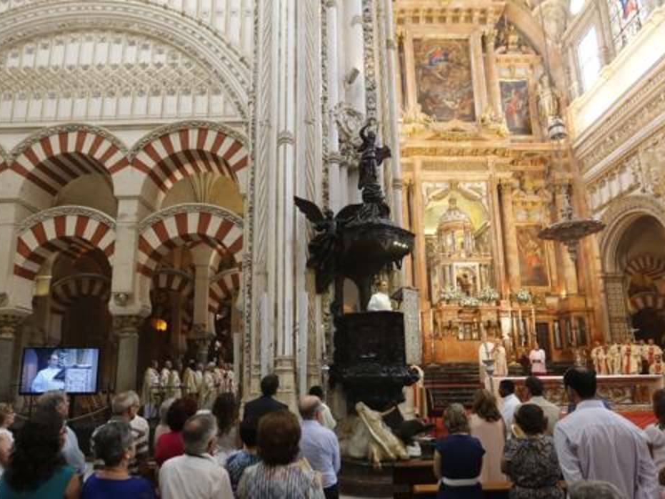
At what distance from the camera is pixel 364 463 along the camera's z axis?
18.2 feet

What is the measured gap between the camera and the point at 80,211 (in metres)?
10.0

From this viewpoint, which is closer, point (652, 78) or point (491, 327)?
point (652, 78)

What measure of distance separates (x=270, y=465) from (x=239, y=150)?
8628 mm

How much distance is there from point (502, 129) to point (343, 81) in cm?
1242

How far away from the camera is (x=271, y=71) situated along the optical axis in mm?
8659

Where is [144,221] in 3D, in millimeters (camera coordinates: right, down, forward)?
(-3441, -516, 9974)

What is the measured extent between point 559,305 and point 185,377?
13274 mm

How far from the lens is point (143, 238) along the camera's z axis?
32.7 feet

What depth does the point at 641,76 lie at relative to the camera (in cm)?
1539

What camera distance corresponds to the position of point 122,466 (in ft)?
7.05

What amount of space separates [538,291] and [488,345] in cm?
477

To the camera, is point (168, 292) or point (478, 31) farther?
point (478, 31)

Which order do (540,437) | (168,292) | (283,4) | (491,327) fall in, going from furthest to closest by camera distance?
(491,327), (168,292), (283,4), (540,437)

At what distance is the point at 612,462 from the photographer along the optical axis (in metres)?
2.47

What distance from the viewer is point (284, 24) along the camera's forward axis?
28.1ft

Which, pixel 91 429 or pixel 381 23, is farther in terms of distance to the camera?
pixel 381 23

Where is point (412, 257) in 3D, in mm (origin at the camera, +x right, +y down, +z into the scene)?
(2692, 278, 18618)

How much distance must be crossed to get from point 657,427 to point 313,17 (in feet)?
24.6

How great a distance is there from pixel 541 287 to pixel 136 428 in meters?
17.6

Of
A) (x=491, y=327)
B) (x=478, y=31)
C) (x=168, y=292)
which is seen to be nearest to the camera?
(x=168, y=292)

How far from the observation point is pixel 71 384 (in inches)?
359

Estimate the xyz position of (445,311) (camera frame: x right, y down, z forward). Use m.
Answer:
(3.71, 2.03, 18.17)
